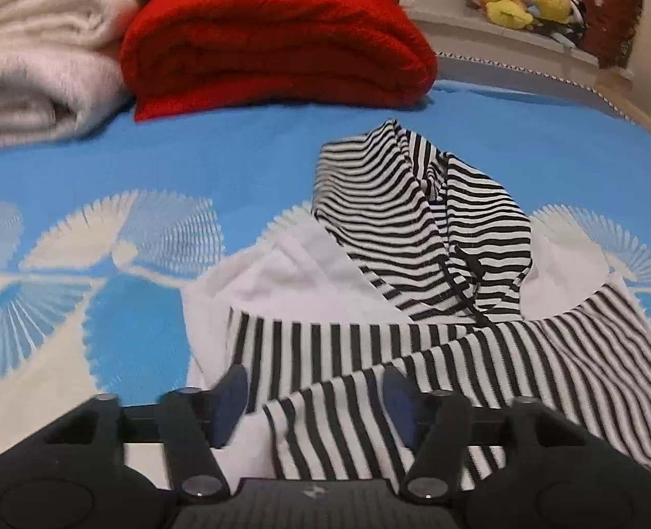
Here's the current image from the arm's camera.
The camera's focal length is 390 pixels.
How long would a straight line from the point at (x=509, y=109) to the point at (x=213, y=268) be, in millimetres?
738
What distance separates the point at (x=509, y=109) from the camera, in millimetres?
737
What's the distance to the point at (x=436, y=44) from the camera position, in millimetres?
1016
Looking at this photo, what's the depth of the point at (x=547, y=262), in millimetres?
379
Check whether the distance from the camera to the point at (x=182, y=220) is below 200 millimeters.
No.
Which object, the point at (x=213, y=268) or the point at (x=160, y=231), has more distance to the camera?
point at (x=160, y=231)
Measure the straight-line distance from the point at (x=229, y=300) to the point at (x=160, y=231). Answer in millimetres.
137
Using depth, how far is the point at (x=436, y=44) from the point at (x=547, y=262), in millimetres?
935
